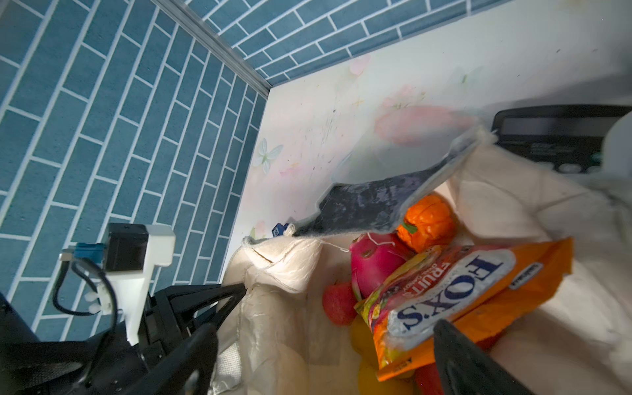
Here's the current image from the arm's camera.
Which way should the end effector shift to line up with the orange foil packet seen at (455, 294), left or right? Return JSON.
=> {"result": "right"}
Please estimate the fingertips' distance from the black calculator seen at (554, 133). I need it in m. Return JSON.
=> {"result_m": 0.345}
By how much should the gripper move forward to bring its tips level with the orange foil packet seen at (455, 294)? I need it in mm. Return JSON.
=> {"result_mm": 38}
